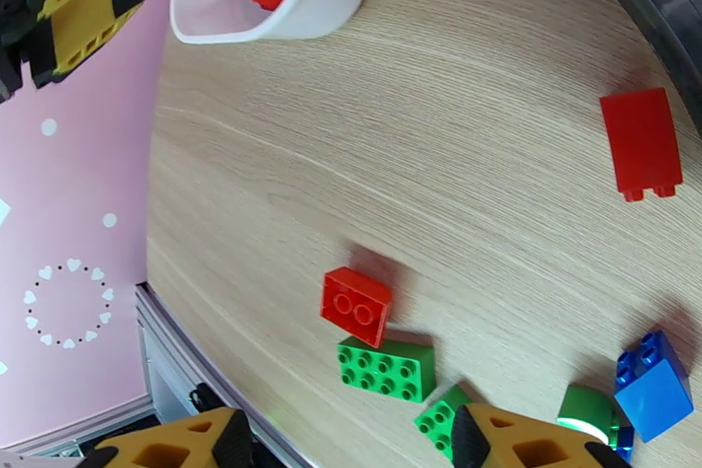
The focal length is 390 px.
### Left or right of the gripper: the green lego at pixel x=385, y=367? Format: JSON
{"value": "right"}

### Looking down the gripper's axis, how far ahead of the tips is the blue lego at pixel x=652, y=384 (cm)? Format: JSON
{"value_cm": 1.6}

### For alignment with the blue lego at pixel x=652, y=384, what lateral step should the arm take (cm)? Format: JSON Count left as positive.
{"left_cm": -13.4}

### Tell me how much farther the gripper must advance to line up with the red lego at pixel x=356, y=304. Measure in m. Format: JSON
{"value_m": 0.131}

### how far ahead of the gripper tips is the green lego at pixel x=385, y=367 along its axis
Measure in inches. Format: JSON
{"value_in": 4.3}

